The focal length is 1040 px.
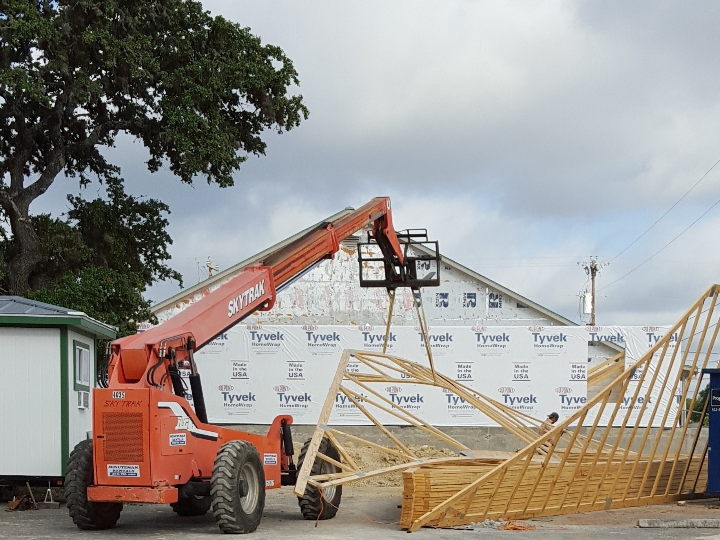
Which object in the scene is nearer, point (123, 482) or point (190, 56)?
point (123, 482)

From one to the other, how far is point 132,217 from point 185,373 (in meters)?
10.8

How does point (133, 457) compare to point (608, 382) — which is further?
point (608, 382)

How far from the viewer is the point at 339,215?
3460 cm

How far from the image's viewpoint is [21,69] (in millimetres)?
21023

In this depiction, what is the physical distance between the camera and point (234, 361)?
1067 inches

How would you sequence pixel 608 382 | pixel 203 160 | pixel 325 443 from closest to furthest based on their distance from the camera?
1. pixel 325 443
2. pixel 203 160
3. pixel 608 382

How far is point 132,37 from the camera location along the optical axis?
22.2 metres

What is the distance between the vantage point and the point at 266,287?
1534 centimetres

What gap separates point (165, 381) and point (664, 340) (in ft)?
24.9

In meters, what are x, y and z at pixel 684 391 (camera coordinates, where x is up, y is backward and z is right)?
(-1.99, -16.94, 5.31)

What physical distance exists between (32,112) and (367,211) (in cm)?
1023

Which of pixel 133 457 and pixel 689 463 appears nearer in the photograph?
pixel 133 457

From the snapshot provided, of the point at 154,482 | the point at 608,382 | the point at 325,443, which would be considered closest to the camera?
the point at 154,482

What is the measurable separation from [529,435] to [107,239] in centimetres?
1136

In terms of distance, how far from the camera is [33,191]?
76.2 ft

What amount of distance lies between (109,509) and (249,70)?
11.7m

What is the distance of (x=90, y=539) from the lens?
13.0 metres

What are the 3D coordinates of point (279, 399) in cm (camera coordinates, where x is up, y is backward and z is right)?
(-333, -2692, -206)

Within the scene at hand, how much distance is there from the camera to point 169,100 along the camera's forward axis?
22.5 metres

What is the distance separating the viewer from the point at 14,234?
23.1 meters

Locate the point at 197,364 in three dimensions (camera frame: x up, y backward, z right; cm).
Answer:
(-243, -2685, -417)

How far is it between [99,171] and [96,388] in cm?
1246
